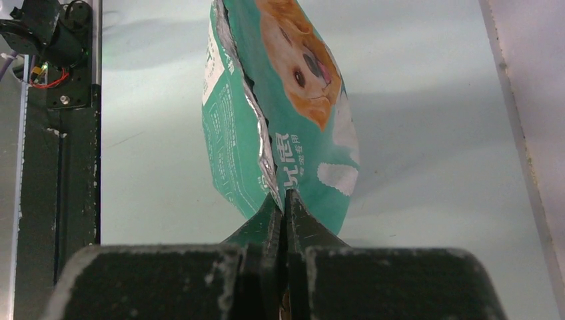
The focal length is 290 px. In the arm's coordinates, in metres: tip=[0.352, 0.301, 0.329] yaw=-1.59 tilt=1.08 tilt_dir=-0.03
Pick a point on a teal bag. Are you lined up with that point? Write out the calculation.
Teal bag: pixel (283, 146)
Spot straight below the gripper: (281, 210)
Gap right in the picture ~ 0.000 m
Gap up in the picture ~ 0.032 m
Picture right, in the arm's axes = (cos(yaw), sin(yaw)) = (cos(-1.59), sin(-1.59)) = (-0.019, -1.000)
Picture up, in the arm's axes = (-sin(yaw), cos(yaw)) = (1.000, -0.019)
Move = gap right * picture right + gap up * picture up = 0.000 * (-0.019, -1.000) + 0.032 * (1.000, -0.019) = (0.032, -0.001) m
Goal = tip + move = (0.352, 0.301) + (0.032, -0.001) = (0.384, 0.300) m
Length of the move = sqrt(0.032**2 + (-0.001)**2) = 0.032 m
Lined up (within 0.02 m)? 0.032 >= 0.02, so no
